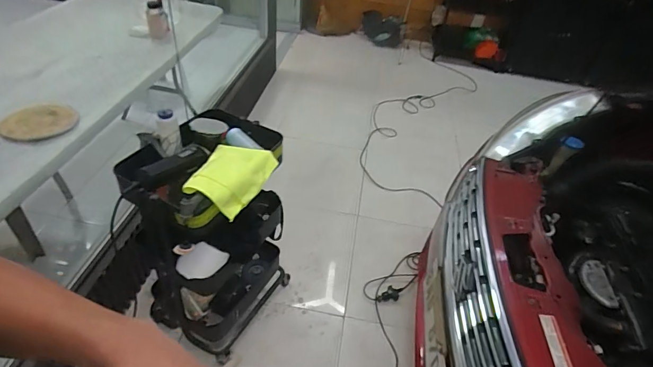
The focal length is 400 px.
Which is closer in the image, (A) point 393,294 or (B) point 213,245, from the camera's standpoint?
(B) point 213,245

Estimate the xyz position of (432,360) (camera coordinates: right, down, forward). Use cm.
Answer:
(27.5, 46.1, 103.3)

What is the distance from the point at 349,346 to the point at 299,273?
1.338 feet

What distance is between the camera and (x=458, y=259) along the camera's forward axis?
101.8cm

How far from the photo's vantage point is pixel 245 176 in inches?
42.43

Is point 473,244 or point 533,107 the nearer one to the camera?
point 473,244

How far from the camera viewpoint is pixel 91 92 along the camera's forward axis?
1.514 m

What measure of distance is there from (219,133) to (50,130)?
58.5 centimetres

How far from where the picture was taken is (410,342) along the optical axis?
60.59 inches

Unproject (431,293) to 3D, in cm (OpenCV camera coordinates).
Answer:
(31.6, 33.2, 120.0)

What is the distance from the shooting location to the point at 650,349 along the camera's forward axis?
0.952 metres

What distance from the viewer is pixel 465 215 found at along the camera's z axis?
109.1cm

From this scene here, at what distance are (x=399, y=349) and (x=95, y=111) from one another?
1.471 m

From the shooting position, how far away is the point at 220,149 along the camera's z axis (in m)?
1.144

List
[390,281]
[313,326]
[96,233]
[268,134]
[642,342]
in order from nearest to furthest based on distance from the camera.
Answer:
[642,342], [268,134], [313,326], [390,281], [96,233]

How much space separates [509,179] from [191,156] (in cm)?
91.5

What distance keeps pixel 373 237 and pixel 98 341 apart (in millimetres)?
1787

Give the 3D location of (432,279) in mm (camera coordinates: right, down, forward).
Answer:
(326, 295, 1226)

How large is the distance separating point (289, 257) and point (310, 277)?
14.2cm

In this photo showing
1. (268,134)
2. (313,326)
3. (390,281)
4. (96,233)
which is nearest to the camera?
(268,134)

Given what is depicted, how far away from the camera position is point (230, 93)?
2783 mm

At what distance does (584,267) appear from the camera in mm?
1137

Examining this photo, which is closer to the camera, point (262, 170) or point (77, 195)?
point (262, 170)
